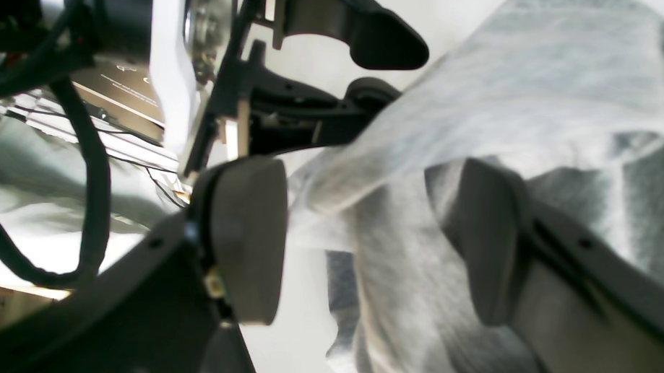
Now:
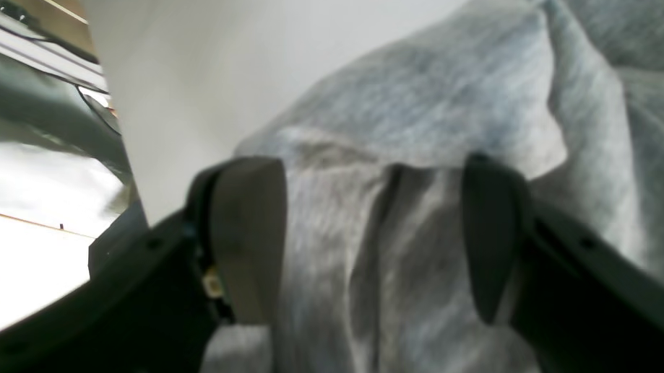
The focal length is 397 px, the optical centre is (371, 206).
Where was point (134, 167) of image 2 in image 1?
hidden
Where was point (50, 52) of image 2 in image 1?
[126, 141]
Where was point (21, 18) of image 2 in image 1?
[102, 116]
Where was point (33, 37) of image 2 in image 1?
[111, 130]
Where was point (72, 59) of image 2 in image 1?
[144, 146]
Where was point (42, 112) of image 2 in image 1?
[115, 199]
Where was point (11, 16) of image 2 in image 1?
[93, 119]
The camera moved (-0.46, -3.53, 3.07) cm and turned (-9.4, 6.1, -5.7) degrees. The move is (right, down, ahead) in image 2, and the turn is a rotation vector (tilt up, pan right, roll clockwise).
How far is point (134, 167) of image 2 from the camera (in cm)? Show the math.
Match in image 1: hidden, so can't triangulate
Estimated depth ≈ 34.0 cm
